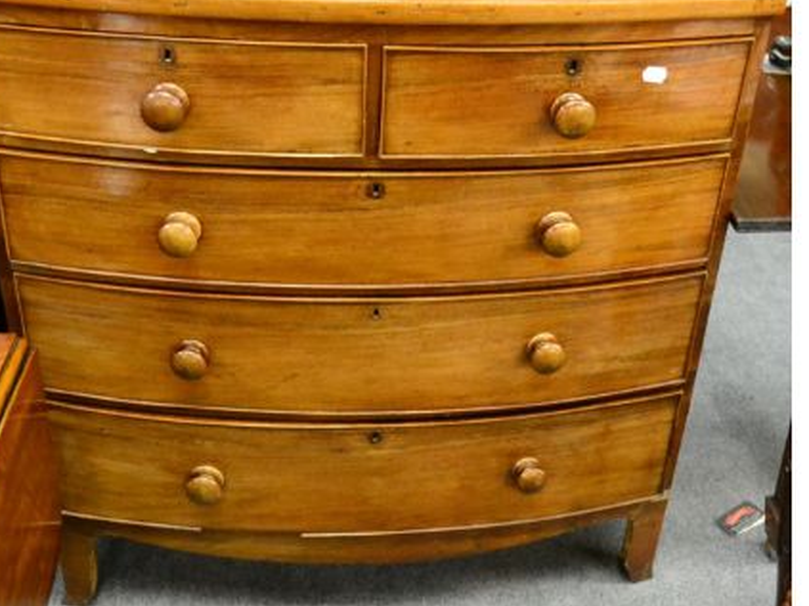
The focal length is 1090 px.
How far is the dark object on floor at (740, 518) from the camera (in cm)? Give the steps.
Endpoints: (720, 529), (762, 508)
Physical size ≈ 8.3 cm
Size in pixels = sqrt((762 - 720)^2 + (529 - 508)^2) = 47 px
Depth = focal length * physical size / size in pixels = 1090 * 8.3 / 47 = 192.5 cm
